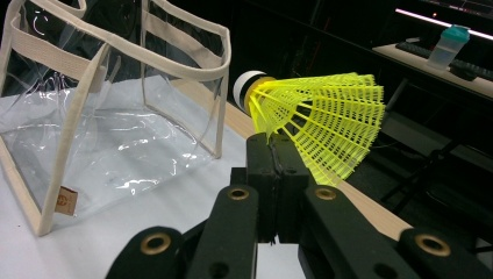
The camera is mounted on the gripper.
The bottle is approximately 8.0 cm in width.
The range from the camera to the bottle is 91.8 cm.
